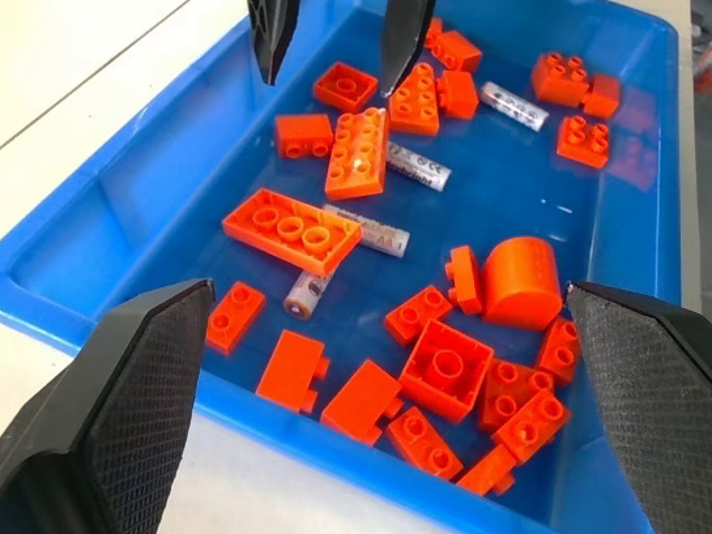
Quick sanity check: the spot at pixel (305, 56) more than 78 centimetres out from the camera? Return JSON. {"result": false}
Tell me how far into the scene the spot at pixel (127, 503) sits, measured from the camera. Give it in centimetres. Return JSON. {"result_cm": 6.5}
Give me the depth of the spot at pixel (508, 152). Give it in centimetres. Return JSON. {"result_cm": 31.9}
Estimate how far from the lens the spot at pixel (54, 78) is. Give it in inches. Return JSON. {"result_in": 11.8}
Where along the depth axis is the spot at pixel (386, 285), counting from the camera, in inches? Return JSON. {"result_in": 9.9}
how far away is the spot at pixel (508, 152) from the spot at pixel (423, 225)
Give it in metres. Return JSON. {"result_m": 0.087}
